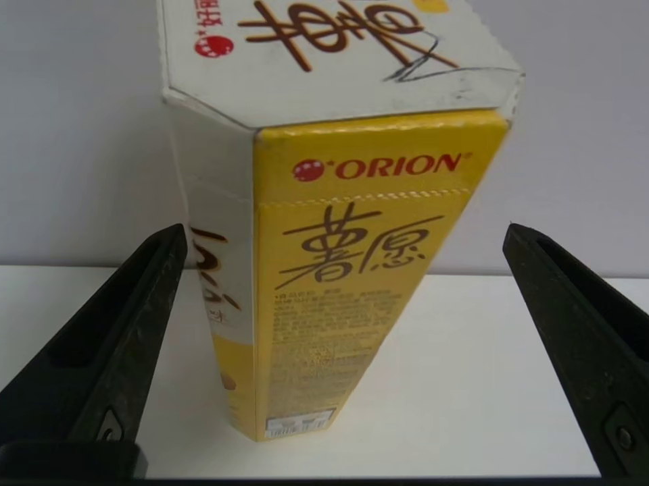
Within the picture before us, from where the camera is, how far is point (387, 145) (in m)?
0.070

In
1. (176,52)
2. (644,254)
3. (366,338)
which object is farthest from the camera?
(644,254)

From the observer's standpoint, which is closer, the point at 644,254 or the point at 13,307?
the point at 13,307

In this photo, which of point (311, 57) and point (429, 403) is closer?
point (311, 57)

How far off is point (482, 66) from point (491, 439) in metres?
0.239

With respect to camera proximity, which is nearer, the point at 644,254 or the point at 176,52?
the point at 176,52

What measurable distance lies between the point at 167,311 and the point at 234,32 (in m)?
0.065

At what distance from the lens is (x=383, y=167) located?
7.4 cm

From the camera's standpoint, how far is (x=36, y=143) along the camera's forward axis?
0.639ft

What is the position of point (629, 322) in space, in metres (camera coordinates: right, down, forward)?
(0.059, 0.016, 0.086)

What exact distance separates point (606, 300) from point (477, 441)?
7.60 inches

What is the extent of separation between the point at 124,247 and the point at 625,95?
0.902 feet

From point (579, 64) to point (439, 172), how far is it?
14.8 centimetres

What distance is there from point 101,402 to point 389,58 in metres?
0.075

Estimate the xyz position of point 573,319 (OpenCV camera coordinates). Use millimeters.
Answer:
(52, 16, 93)

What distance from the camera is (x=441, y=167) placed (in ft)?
0.250

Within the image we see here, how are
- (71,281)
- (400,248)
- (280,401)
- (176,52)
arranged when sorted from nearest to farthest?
(176,52) < (400,248) < (280,401) < (71,281)

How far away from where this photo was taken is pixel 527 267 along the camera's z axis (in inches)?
4.41

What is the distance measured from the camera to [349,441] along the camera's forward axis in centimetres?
24.1

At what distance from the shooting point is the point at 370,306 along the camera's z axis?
11.7 cm

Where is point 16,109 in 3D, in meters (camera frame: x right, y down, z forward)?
(-0.131, -0.057, 0.179)

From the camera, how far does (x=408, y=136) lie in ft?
0.227

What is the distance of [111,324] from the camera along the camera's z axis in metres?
0.083
